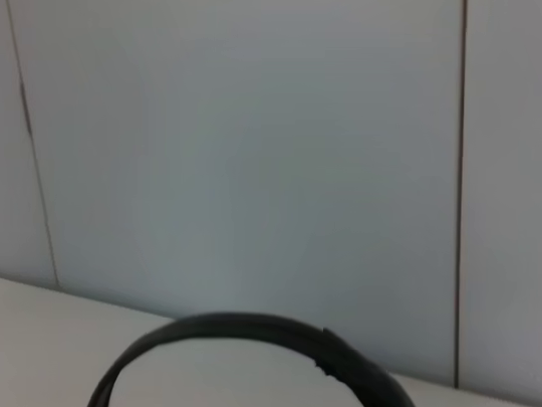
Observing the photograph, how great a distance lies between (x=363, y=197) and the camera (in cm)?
42.6

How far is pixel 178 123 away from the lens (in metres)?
0.486

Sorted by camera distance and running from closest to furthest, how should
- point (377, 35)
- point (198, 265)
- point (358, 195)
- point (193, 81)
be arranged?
1. point (377, 35)
2. point (358, 195)
3. point (193, 81)
4. point (198, 265)

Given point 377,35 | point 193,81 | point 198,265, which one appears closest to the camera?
point 377,35

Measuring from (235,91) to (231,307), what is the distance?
18.1 cm

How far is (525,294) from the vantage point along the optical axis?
0.390 m

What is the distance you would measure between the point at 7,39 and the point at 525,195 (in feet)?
1.484

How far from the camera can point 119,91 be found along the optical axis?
0.506 meters

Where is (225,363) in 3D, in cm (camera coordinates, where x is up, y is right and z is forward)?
(-12.1, -3.4, 45.9)

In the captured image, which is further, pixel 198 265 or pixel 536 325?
pixel 198 265

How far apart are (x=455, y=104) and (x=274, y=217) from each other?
0.159m

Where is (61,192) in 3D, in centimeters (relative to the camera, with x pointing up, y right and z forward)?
(1.0, -19.7, 57.4)

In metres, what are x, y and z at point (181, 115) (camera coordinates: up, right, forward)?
(0.070, -0.071, 0.483)

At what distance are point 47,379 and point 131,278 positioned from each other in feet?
0.434

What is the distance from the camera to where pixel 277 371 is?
0.446 metres

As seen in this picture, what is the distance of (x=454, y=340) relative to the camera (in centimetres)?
42.3

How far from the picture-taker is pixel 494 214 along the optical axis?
385 mm

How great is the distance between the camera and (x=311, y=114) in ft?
1.403

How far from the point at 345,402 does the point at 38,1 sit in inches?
16.05

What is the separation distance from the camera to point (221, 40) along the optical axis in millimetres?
446

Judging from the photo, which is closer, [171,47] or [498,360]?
[498,360]

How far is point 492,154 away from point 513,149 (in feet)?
0.041
